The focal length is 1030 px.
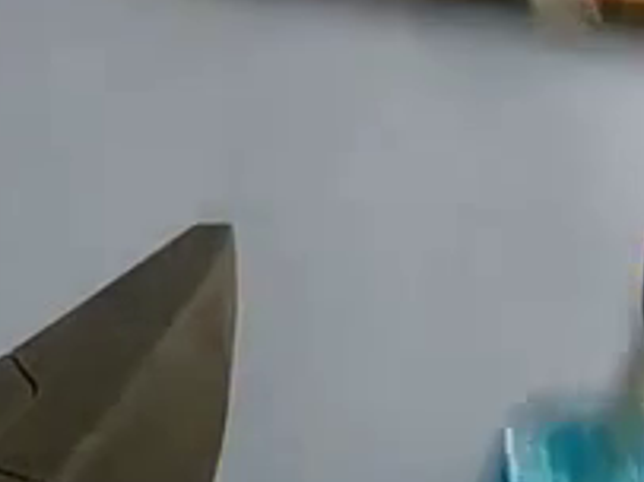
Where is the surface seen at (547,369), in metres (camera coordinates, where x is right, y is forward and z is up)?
(0.107, 0.494, -0.059)

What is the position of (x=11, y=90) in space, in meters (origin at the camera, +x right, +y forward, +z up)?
(-0.171, 0.572, 0.084)

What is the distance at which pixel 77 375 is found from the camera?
2.91 inches

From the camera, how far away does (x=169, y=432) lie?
82 millimetres

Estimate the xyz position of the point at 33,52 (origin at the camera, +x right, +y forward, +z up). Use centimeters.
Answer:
(-16.7, 59.7, 11.1)

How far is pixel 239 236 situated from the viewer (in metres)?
0.522

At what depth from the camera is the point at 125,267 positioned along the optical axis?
497 mm

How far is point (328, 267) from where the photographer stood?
517 millimetres

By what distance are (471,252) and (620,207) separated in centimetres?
10.5

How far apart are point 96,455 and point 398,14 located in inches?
25.60

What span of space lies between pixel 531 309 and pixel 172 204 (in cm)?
18.8

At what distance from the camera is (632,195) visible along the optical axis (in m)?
0.593

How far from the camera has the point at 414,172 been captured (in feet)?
1.896

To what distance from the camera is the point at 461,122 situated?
24.23 inches

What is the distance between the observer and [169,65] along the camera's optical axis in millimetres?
611
